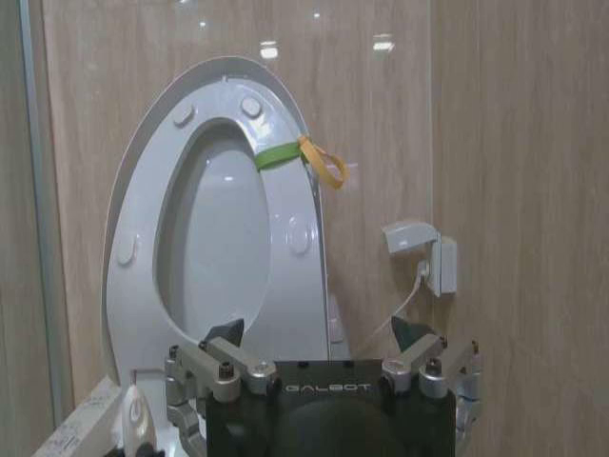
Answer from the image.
> Please report the distance between the lens and the spot at 120,309.
52.5 cm
> need distance the spot at 472,328 to the spot at 177,116
66.2 cm
> Between the spot at 29,265 and the spot at 120,309, what's the distance?
53.8 cm
> What depth would a depth sensor at the camera report for the spot at 379,284?
85.6 cm
> Could you figure out which of the spot at 29,265 and the spot at 177,116 is farther away?
The spot at 29,265
> Is the spot at 472,328 less than 90 cm from the camera? Write 1 for yes and 0 for no.
1
> Between the spot at 68,312 and the spot at 41,46, what's the distance?
57.4 cm
> For this image, determine the depth of the spot at 68,312.
88.8 cm
